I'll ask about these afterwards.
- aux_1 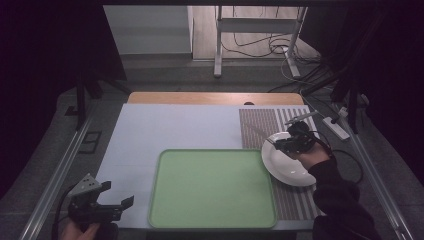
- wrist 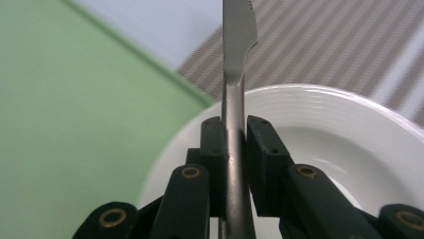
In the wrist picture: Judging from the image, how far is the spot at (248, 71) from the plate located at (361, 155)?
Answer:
0.112 m.
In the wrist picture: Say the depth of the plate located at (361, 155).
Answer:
0.156 m.
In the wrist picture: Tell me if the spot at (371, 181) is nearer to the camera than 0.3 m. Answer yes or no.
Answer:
Yes.
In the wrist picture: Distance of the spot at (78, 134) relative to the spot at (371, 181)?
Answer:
0.239 m.
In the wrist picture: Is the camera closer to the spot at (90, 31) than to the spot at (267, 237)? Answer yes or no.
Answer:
No.
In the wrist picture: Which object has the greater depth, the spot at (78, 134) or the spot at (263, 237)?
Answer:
The spot at (78, 134).
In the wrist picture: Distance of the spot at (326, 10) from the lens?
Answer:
0.225 m.
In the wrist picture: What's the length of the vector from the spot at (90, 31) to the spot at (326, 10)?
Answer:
0.244 m.
